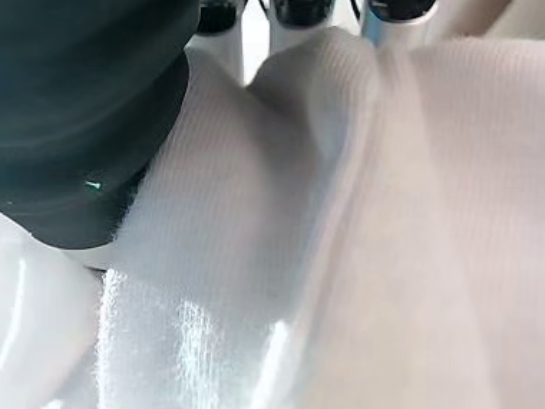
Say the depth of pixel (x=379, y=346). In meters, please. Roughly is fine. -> 0.06 m
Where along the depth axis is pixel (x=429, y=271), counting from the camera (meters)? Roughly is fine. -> 0.07 m
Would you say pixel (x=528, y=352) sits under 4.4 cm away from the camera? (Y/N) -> N
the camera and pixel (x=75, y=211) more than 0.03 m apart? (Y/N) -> Y
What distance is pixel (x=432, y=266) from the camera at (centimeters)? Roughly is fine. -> 7 cm
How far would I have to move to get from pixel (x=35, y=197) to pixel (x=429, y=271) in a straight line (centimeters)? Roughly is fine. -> 6 cm
